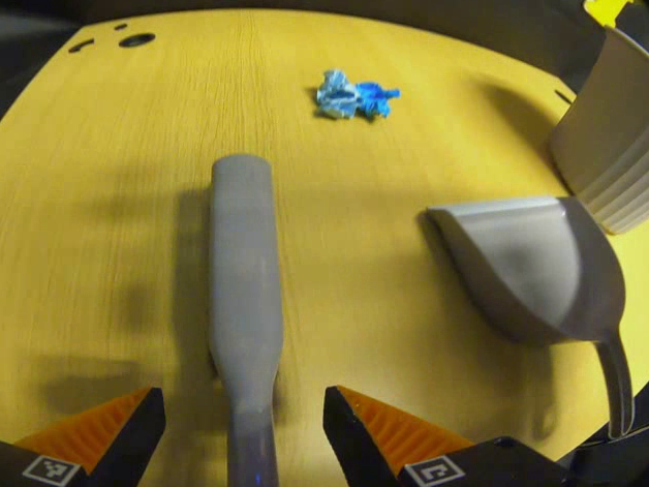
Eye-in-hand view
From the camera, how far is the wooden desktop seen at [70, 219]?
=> About 18.6 cm
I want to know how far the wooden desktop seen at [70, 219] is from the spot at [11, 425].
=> About 17.7 cm
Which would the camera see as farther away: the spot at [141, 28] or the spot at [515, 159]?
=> The spot at [141, 28]
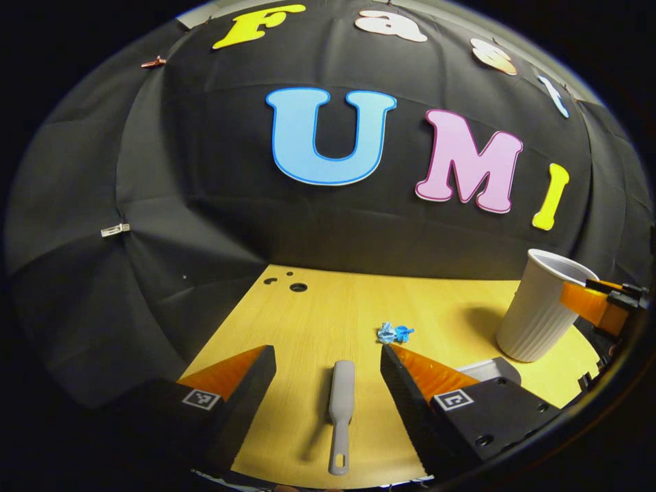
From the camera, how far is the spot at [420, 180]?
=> About 56.1 cm
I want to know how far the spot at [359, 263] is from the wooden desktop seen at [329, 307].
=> About 21.1 cm
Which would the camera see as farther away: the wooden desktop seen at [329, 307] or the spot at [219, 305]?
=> The spot at [219, 305]
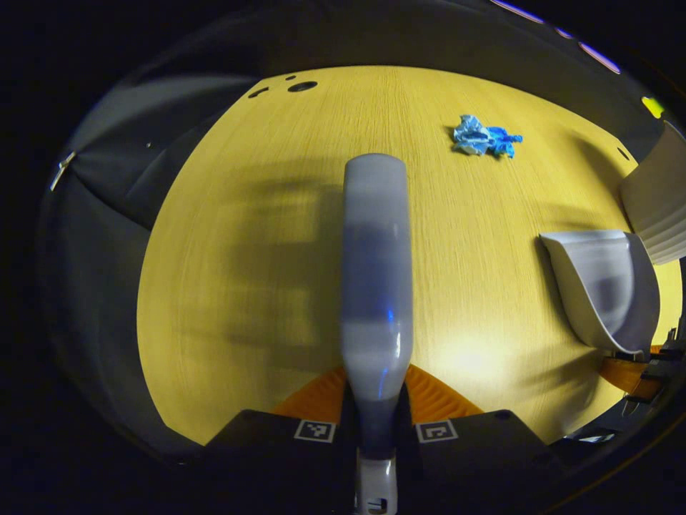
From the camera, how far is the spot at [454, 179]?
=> About 18.1 cm
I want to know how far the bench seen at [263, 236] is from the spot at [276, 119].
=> About 20.6 cm
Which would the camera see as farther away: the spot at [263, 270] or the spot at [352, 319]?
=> The spot at [263, 270]
